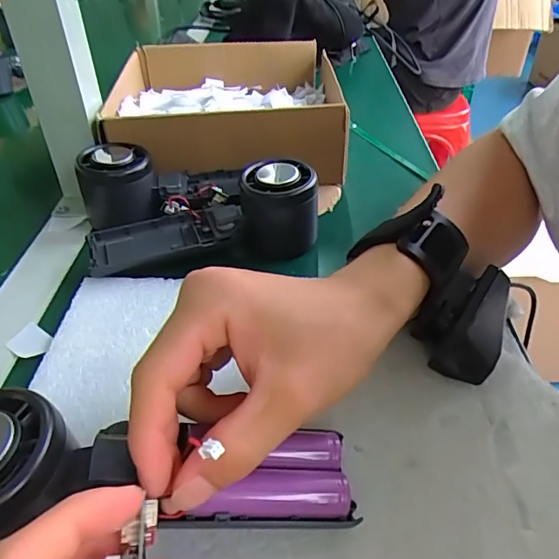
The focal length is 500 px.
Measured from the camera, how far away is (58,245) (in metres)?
0.382

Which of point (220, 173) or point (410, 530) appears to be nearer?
point (410, 530)

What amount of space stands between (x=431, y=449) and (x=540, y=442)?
5.1 centimetres

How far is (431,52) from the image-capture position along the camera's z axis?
1248mm

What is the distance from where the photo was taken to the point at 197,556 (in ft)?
0.654

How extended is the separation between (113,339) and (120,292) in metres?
0.041

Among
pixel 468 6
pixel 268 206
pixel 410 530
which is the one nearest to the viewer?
pixel 410 530

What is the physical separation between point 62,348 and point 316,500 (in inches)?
6.70

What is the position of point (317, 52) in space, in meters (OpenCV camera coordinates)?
(0.043, -0.256, 0.559)

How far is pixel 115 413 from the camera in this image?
25.1 centimetres

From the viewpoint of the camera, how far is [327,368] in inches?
7.41

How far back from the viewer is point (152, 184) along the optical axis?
385 millimetres

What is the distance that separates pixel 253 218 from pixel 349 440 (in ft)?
0.564

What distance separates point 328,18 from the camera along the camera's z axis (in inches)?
27.06

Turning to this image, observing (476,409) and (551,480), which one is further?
(476,409)

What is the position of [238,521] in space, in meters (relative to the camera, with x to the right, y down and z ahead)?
(-0.016, 0.091, 0.188)

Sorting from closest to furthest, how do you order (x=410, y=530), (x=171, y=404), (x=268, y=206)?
(x=171, y=404)
(x=410, y=530)
(x=268, y=206)

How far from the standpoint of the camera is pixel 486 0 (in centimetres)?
119.1

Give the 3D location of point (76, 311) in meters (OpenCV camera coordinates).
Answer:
(-0.126, 0.020, 0.308)

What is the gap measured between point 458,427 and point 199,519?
0.436 ft

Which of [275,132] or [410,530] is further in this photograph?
[275,132]

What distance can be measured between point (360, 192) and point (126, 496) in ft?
1.103

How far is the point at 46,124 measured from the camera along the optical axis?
0.396m
